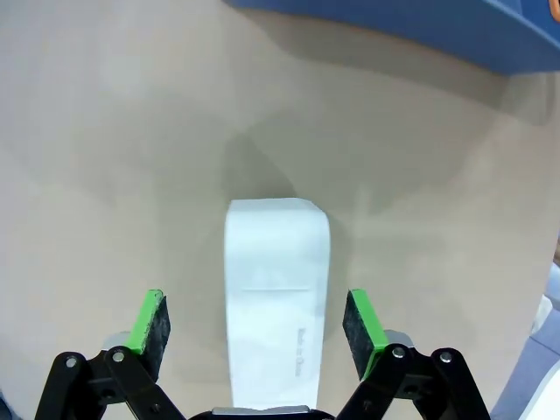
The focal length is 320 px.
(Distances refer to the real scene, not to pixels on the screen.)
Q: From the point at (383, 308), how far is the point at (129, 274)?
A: about 185 millimeters
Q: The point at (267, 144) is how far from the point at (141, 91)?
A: about 90 millimeters
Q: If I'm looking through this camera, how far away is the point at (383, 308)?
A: about 221 millimeters
